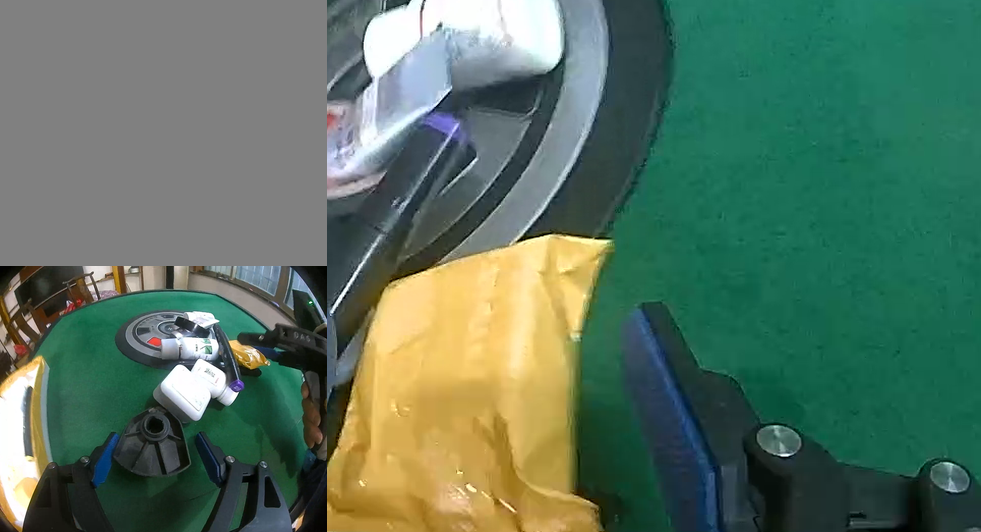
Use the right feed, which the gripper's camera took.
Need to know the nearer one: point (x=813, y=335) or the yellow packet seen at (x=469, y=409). yellow packet seen at (x=469, y=409)
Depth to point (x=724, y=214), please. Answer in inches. 6.4
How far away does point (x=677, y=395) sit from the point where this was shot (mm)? 97
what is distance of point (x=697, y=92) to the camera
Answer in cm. 18.1
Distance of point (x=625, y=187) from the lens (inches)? 6.9
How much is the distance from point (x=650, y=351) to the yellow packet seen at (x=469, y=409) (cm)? 4.3
